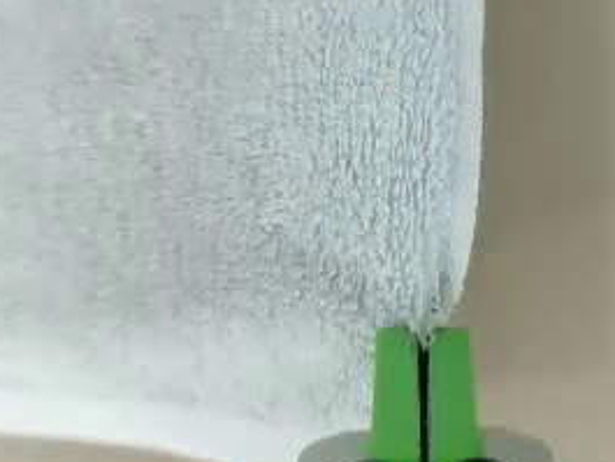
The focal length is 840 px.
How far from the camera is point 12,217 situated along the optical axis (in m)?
0.206

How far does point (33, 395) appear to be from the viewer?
230mm

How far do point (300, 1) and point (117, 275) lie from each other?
3.28 inches

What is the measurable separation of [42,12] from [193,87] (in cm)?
4.0

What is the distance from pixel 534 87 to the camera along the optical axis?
0.190 m

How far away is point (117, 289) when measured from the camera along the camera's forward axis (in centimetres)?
21.2

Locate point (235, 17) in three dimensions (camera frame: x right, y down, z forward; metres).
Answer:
(-0.016, -0.046, 0.181)

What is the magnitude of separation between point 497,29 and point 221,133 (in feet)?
0.221

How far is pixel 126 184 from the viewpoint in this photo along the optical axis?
7.87 inches

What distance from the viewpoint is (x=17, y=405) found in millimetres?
232

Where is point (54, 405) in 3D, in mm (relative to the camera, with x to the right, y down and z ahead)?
(-73, 50, 231)

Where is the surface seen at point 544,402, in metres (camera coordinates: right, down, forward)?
(0.065, 0.049, 0.227)

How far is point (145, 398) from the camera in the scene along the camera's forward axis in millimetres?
226

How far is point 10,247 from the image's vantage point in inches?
8.27

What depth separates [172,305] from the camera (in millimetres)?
211
